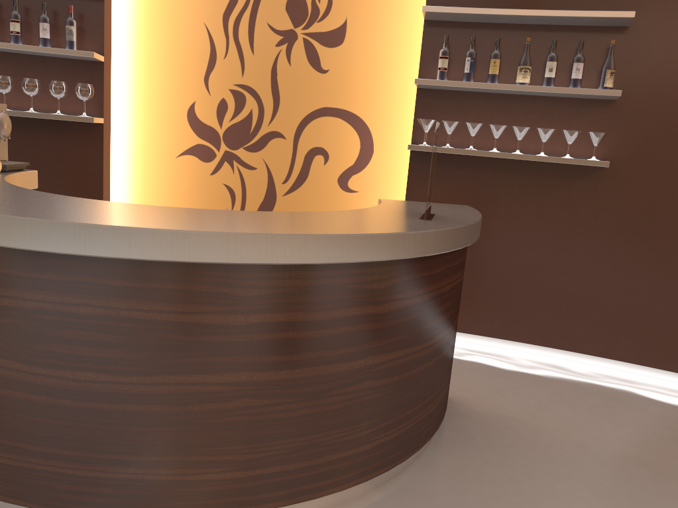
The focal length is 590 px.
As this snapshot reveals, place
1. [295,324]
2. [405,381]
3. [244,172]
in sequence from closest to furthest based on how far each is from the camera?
1. [295,324]
2. [405,381]
3. [244,172]

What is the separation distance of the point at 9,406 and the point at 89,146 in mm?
2696

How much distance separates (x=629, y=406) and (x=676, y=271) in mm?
942

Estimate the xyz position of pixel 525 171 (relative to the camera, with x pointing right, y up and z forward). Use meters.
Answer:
(1.27, 0.56, 3.98)

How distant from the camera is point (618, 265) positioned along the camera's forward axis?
3877mm

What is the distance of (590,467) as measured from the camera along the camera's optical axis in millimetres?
2747

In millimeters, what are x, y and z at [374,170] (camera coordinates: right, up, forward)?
(300, 700, 4926)

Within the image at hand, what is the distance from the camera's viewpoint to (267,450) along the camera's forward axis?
80.7 inches

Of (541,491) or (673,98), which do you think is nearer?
(541,491)

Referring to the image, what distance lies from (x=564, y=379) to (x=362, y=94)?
2665 millimetres

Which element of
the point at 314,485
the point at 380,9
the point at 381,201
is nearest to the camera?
the point at 314,485

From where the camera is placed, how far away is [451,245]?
2.35 m

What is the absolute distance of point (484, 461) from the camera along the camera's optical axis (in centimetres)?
272

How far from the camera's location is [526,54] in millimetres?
3732

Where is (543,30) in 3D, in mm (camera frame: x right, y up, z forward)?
(1327, 1447, 3809)

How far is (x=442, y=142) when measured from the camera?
13.4 ft

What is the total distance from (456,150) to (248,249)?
2358mm

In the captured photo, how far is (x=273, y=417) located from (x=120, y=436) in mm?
500

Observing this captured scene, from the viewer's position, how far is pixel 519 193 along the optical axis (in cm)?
401

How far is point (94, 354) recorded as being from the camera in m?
1.87

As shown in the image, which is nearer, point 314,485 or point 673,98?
point 314,485

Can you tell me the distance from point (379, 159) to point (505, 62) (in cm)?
135

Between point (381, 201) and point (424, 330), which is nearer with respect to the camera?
point (424, 330)
